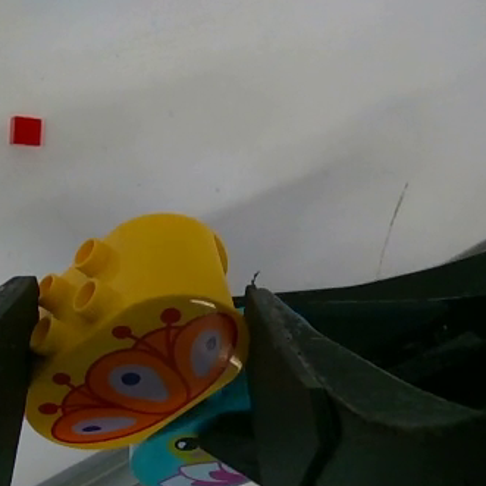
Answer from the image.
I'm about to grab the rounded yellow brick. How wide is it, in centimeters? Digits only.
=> 4.6
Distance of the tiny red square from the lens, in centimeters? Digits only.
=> 33.1
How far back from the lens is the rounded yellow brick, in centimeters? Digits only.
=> 12.5
